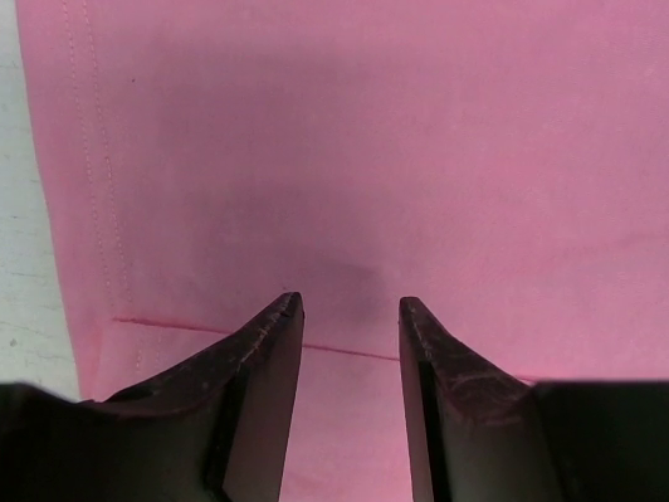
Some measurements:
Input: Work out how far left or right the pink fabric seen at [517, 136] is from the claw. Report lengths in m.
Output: right: 0.054
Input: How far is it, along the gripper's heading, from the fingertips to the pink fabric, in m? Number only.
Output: 0.050
